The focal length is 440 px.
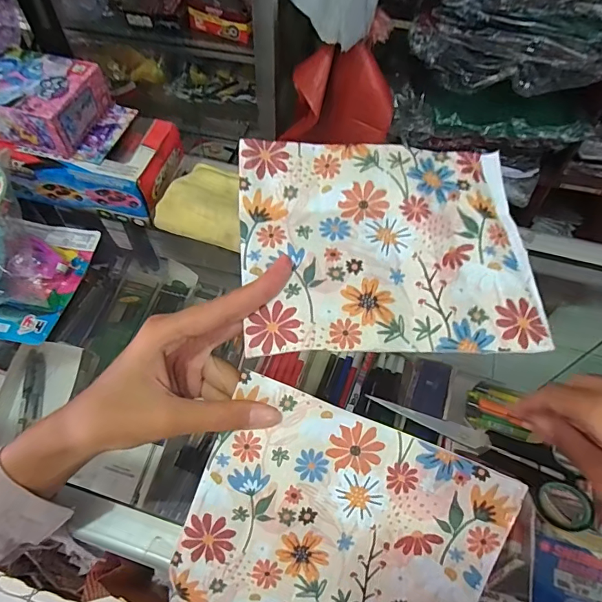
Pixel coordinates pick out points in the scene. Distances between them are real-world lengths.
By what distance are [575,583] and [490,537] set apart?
33.1 cm

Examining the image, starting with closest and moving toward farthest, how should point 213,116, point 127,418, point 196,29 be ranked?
point 127,418 → point 196,29 → point 213,116

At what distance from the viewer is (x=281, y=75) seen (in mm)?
1214

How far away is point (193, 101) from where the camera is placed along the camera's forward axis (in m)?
1.27

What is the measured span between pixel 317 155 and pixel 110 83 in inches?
53.12

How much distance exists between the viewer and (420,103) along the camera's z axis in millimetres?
1102

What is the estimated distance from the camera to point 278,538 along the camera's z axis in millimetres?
230

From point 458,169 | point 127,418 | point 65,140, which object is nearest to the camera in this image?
point 127,418

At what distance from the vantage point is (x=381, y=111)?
1.05 metres

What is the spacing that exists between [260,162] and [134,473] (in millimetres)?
383

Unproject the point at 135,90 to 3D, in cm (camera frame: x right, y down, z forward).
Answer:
(-49.3, -61.7, 133.4)

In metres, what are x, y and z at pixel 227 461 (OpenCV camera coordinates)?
(-0.040, 0.088, 0.231)

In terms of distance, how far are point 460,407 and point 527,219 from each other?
843mm

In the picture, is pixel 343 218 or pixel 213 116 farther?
pixel 213 116

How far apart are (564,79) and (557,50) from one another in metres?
0.07

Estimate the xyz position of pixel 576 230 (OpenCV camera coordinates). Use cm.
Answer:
(87.6, -21.8, 147.8)

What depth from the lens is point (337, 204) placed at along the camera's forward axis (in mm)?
267

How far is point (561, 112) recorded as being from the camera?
1009 millimetres

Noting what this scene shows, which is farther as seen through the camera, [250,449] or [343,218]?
[343,218]

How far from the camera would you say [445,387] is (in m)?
0.57

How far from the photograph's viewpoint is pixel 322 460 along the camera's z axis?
23.1 cm

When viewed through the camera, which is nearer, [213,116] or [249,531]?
[249,531]

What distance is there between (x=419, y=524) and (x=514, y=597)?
316mm
